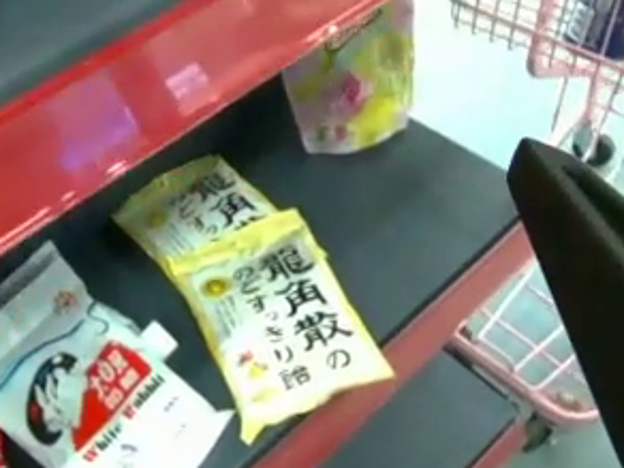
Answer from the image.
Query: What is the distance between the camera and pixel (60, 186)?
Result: Around 22.2 cm.
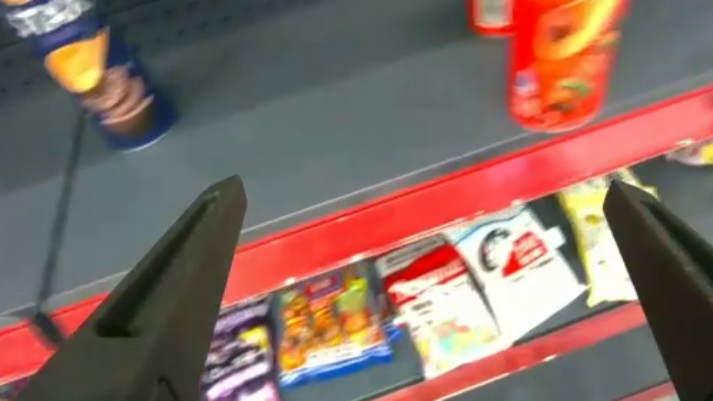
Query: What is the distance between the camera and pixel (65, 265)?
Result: Around 35.4 cm.
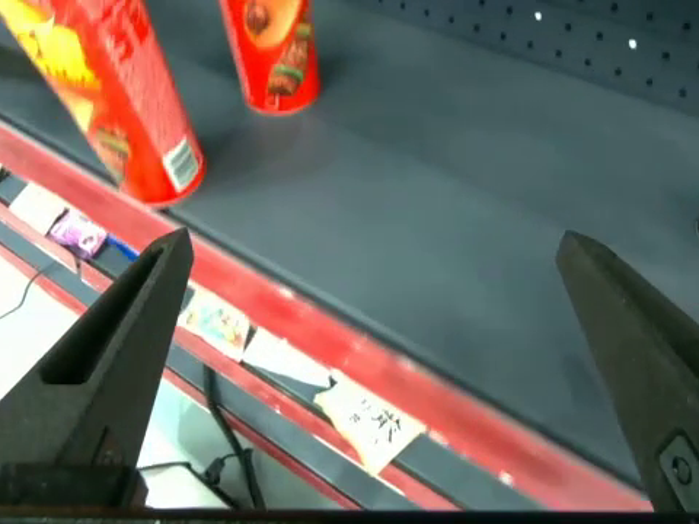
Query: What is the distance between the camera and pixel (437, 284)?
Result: Around 30.3 cm.
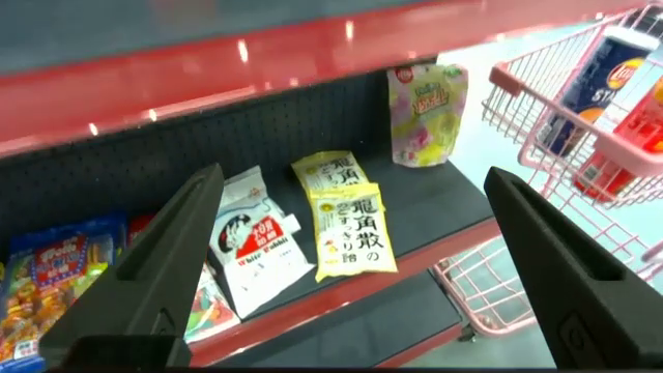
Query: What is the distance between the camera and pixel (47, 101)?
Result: Around 19.5 cm.
